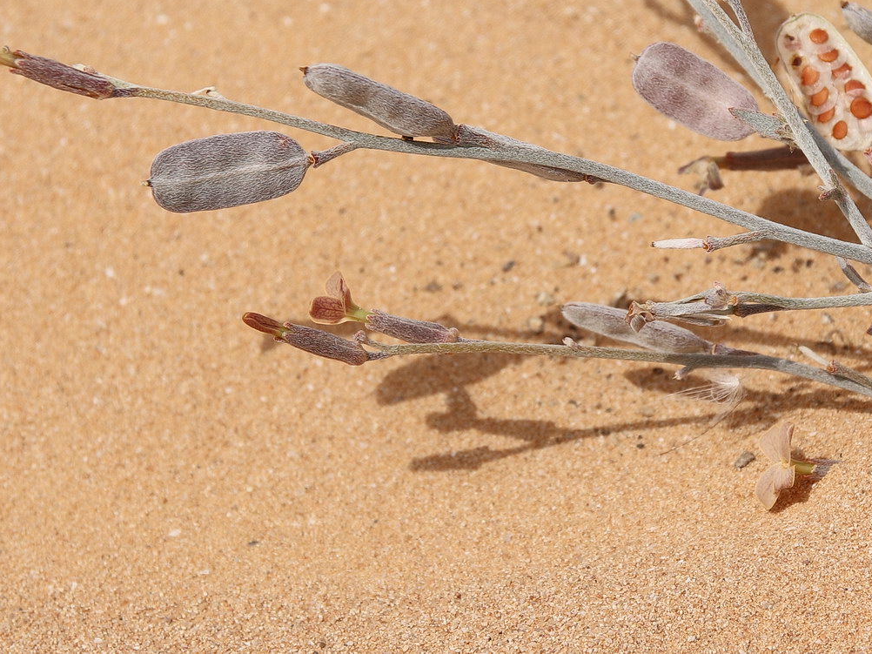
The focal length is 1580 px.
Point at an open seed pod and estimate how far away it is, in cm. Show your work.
Position in the image: (829, 82)
Endpoints: (790, 17), (868, 146)
Apparent size = sqrt((868 - 790)^2 + (146 - 17)^2) = 151 px
Actual size: about 1.6 cm
Depth = focal length * actual size / apparent size = 1580 * 1.6 / 151 = 16.7 cm
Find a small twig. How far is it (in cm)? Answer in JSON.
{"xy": [683, 360], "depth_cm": 16.2}
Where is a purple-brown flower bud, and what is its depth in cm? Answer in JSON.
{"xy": [410, 328], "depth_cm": 15.2}
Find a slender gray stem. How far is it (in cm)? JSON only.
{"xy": [663, 192], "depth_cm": 14.4}
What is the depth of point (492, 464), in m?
0.181
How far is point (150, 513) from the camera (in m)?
0.183
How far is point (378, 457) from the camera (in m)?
0.184
